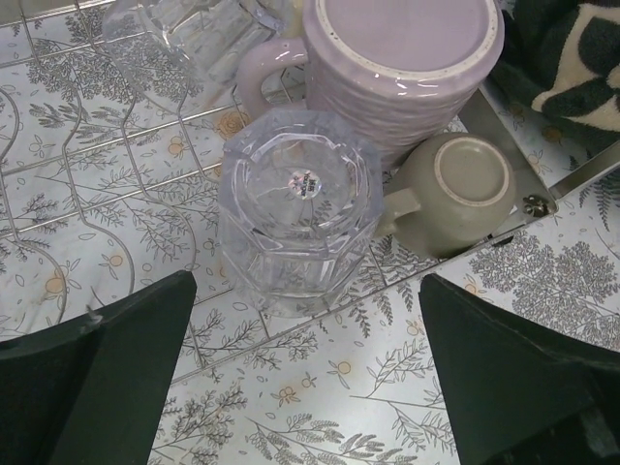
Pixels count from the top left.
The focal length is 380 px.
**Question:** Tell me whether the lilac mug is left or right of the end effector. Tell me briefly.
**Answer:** From what I can see, right.

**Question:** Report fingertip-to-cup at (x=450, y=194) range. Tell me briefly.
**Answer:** My estimate: 9.2 cm.

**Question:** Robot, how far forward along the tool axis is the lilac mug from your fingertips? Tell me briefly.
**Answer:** About 8.8 cm.

